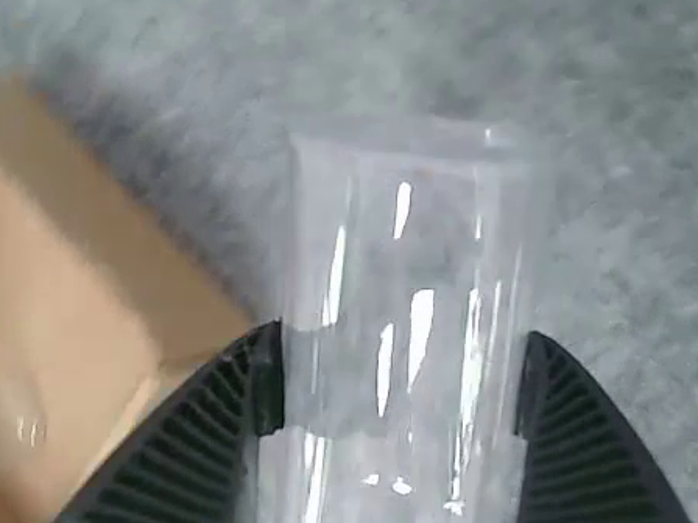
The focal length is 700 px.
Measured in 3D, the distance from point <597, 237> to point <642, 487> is 11.7 centimeters.
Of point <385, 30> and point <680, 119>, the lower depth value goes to point <680, 119>.
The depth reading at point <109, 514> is 8.7 centimeters.
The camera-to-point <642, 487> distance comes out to 9.1 centimeters.
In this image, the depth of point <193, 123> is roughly 27.1 centimeters.
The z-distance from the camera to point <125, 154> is 29.0 centimeters.
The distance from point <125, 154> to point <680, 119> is 20.8 centimeters.
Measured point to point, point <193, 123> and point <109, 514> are 20.3 centimeters apart.
